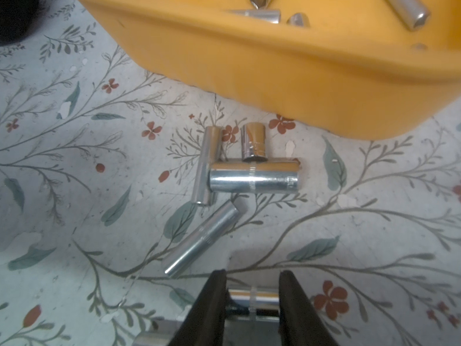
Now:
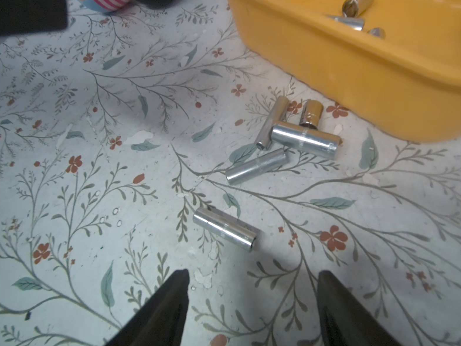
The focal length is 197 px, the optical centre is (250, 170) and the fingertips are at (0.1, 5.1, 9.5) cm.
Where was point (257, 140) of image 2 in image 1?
[195, 197]
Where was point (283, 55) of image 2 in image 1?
[193, 74]
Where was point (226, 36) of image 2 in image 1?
[116, 62]
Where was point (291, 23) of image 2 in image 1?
[183, 31]
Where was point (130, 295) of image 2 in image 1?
out of view
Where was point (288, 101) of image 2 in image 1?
[220, 129]
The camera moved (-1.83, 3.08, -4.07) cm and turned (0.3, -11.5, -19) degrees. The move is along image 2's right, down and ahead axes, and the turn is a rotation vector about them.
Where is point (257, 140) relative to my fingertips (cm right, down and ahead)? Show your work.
Same point in image 1: (195, 197)
Lens distortion: small
Without the rotation = (195, 197) rotated by (-0.3, 11.5, 19) degrees = (230, 185)
Parallax in y = 185 - 140 = 45 px
Pixels from centre = 185 - 170 = 15 px
Depth = (focal length * move down - pixels from centre * move ahead) / parallax = (197 * 3.08 - 15 * (-4.07)) / 45 = (606.76 - (-61.05)) / 45 = 667.81 / 45 = 14.8 cm
Right of the camera ~ 0.5 cm
Down from the camera ~ -2.1 cm
Offset = (right, down, depth) - fingertips = (0.5, -2.1, 14.8) - (0.1, 5.1, 9.5) = (0.4, -7.2, 5.3) cm
Between the fingers? no
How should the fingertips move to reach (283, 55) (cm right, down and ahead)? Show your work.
Same point in image 1: (193, 74)
Lens distortion: small
Without the rotation = (193, 74) rotated by (-0.3, 11.5, 19) degrees = (266, 71)
Parallax in x = 266 - 283 = -17 px
Pixels from centre = 266 - 250 = 16 px
Depth = (focal length * move right - pixels from centre * move ahead) / parallax = (197 * (-1.83) - 16 * (-4.07)) / (-17) = (-360.51 - (-65.12)) / (-17) = -295.39 / (-17) = 17.4 cm
Right of the camera ~ 2.9 cm
Down from the camera ~ -9.5 cm
Offset = (right, down, depth) - fingertips = (2.9, -9.5, 17.4) - (0.1, 5.1, 9.5) = (2.8, -14.6, 7.9) cm
Between the fingers? no
